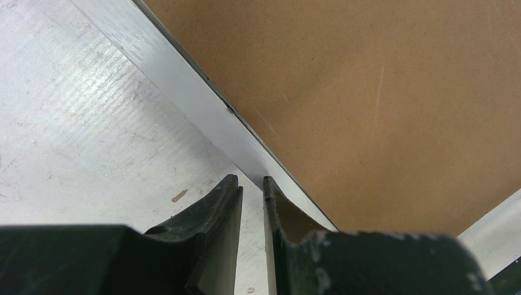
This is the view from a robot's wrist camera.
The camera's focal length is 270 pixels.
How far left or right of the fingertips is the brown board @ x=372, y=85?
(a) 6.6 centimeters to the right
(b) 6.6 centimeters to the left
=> a
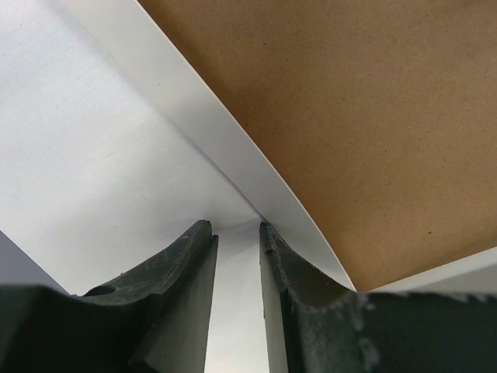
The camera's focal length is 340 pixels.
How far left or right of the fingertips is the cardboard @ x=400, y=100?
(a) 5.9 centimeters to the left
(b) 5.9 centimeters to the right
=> b
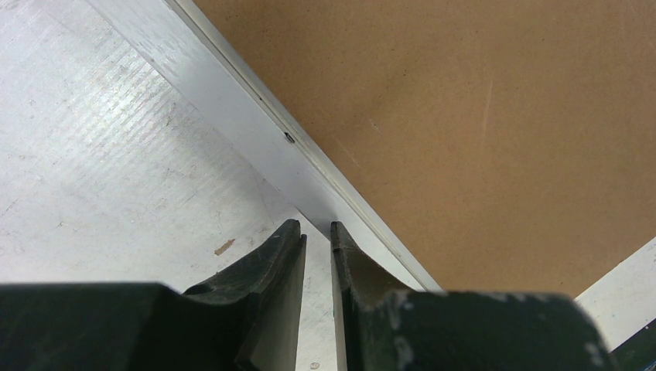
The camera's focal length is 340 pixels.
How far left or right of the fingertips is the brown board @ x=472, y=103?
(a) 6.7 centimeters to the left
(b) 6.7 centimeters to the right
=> b
